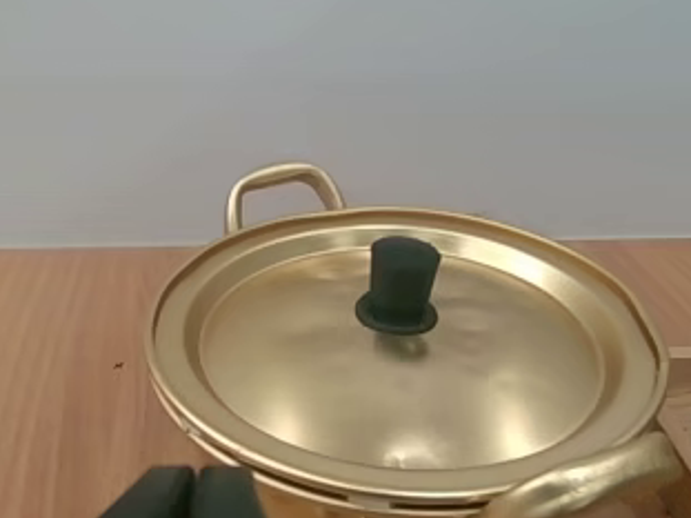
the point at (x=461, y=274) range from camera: 33.1cm.
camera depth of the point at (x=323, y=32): 44.6cm.
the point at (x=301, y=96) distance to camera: 46.1cm.
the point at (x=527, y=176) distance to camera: 50.0cm.
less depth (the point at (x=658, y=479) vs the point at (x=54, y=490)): The point at (x=658, y=479).
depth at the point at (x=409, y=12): 44.7cm.
